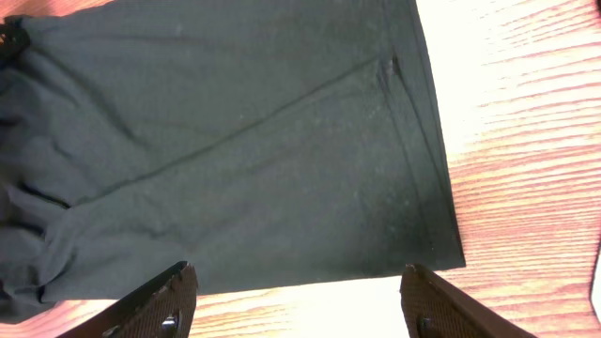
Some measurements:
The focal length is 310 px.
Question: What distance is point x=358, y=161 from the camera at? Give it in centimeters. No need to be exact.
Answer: Looks like 26cm.

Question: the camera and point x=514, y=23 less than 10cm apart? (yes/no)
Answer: No

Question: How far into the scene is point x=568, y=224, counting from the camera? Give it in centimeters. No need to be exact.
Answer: Estimated at 21cm.

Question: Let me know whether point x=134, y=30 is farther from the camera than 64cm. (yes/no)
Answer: No

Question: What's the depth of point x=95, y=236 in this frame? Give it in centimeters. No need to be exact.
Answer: Approximately 37cm.

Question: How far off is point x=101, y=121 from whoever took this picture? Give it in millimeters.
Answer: Its depth is about 353mm.

